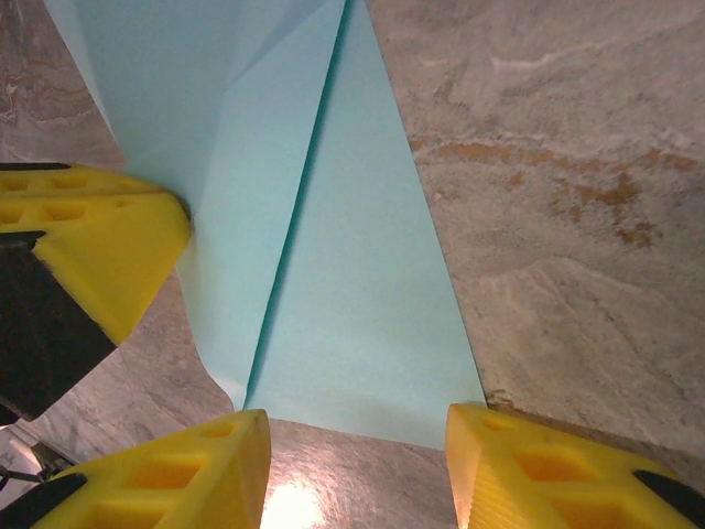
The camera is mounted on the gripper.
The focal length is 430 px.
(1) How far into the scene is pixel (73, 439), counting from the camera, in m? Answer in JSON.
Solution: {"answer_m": 0.368}
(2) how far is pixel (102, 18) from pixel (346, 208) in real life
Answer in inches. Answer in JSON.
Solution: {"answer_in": 3.6}
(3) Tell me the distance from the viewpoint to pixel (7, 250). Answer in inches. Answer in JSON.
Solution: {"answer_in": 3.6}
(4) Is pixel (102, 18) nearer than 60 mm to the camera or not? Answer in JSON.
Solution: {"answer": false}
